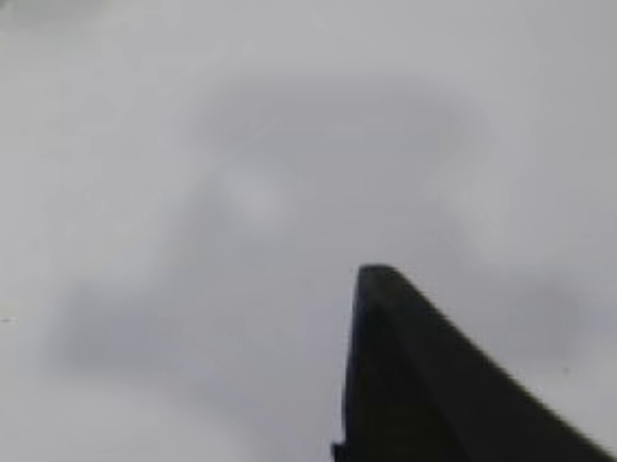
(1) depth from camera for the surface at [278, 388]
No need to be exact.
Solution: 36cm.
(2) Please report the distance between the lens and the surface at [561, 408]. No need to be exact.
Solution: 38cm.
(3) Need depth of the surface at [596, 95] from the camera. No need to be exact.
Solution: 45cm.
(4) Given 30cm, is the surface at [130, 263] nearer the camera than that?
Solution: No.
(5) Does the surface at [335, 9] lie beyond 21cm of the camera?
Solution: Yes.
